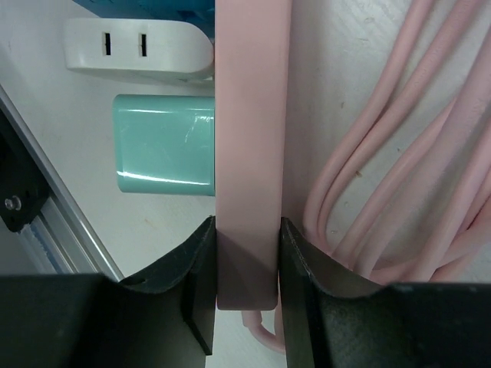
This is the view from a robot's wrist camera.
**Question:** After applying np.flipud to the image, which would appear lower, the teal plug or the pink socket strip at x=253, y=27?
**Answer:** the pink socket strip

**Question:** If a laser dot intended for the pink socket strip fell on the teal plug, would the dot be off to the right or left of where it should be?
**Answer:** left

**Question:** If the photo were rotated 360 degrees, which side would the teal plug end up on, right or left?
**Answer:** left

